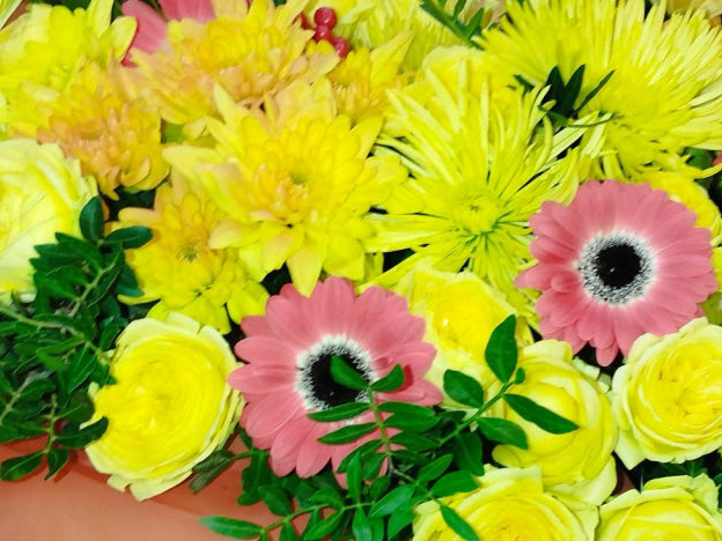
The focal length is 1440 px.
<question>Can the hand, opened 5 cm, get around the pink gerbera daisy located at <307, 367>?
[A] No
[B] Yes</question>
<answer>[A] No</answer>
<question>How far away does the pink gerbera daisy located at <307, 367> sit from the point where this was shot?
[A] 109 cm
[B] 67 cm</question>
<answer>[B] 67 cm</answer>
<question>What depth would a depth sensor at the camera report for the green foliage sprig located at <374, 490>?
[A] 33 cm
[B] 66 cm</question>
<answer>[B] 66 cm</answer>
